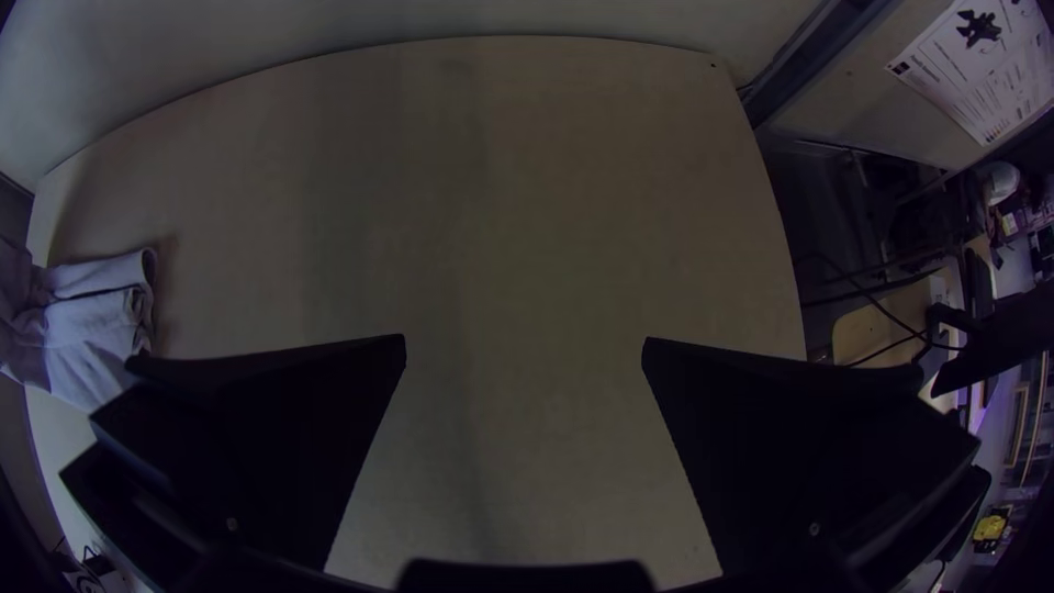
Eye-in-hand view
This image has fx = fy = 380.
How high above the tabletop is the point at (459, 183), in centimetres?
~0.0 centimeters

